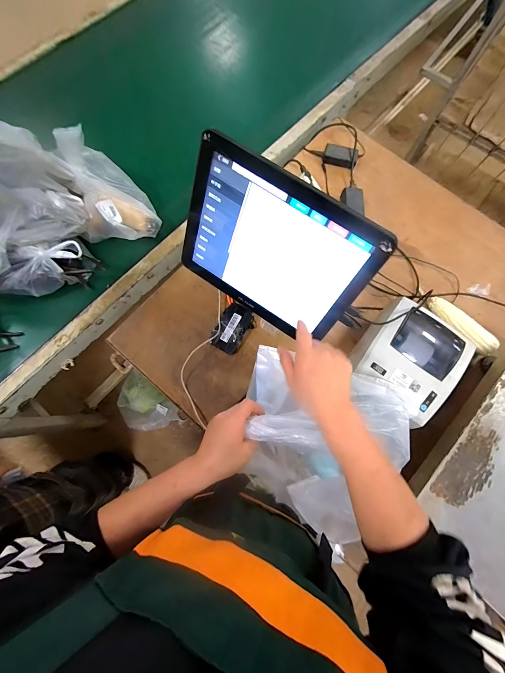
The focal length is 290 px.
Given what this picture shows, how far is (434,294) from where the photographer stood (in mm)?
782

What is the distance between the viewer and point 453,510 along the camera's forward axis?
0.538 meters

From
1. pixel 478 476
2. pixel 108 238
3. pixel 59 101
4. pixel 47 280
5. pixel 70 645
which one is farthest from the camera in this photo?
pixel 59 101

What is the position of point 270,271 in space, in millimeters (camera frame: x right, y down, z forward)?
(36, -130, 573)

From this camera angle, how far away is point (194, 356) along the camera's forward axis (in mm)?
707

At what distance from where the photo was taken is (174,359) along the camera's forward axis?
72.7 centimetres

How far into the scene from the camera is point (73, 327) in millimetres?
723

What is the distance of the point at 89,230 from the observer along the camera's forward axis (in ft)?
2.406

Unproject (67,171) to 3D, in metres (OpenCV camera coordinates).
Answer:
(-0.475, -0.425, 0.740)

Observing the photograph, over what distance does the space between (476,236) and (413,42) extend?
825mm

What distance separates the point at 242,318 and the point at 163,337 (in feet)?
0.683

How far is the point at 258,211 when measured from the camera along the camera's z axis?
507 mm

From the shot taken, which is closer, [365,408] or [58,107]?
[365,408]

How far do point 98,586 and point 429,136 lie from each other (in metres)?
2.041

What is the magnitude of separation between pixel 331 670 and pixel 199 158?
62.5 cm

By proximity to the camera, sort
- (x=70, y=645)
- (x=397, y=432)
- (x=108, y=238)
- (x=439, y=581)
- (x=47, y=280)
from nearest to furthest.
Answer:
(x=70, y=645) < (x=439, y=581) < (x=397, y=432) < (x=47, y=280) < (x=108, y=238)

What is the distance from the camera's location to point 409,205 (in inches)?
32.50

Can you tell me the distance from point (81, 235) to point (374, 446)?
800 mm

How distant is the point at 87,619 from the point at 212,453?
22.8 cm

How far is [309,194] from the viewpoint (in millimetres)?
446

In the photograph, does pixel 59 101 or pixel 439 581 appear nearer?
pixel 439 581

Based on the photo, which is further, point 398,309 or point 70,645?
point 398,309

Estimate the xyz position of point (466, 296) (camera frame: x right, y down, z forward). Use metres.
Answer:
(0.576, -0.108, 0.775)
